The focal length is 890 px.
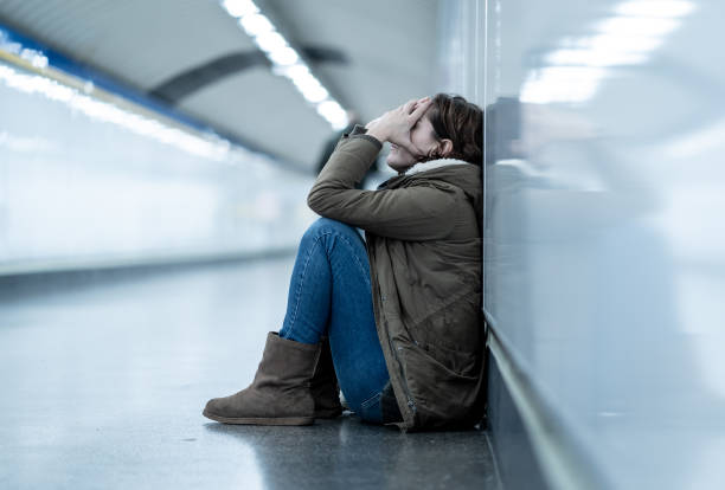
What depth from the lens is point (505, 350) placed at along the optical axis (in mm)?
2590

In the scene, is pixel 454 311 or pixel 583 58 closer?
pixel 583 58

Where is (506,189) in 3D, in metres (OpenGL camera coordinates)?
(0.41, 0.16, -2.51)

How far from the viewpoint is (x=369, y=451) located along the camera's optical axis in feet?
9.80

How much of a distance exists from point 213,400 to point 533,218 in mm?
1955

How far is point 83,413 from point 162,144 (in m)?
17.8

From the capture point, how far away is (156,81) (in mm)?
19078

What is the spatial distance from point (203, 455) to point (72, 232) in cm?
1307

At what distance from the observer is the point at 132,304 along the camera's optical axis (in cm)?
1089

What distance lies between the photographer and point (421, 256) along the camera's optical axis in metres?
3.23

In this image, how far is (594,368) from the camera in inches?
49.4

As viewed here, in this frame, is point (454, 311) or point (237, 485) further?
point (454, 311)

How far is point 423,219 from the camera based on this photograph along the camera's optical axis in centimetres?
315

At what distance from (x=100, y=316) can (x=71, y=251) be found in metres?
6.28

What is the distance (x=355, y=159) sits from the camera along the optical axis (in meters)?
3.43

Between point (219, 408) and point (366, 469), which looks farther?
point (219, 408)

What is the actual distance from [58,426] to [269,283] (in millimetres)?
11982

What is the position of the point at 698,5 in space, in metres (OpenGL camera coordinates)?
(0.31, 0.22, -0.81)

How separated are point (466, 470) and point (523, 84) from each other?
1.22m

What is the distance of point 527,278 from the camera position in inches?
80.3

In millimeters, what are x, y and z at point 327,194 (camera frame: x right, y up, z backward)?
(-128, 185, -3260)

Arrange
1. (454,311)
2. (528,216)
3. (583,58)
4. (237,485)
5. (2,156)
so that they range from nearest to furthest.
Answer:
(583,58) → (528,216) → (237,485) → (454,311) → (2,156)

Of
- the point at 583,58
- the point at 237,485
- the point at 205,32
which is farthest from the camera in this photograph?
the point at 205,32
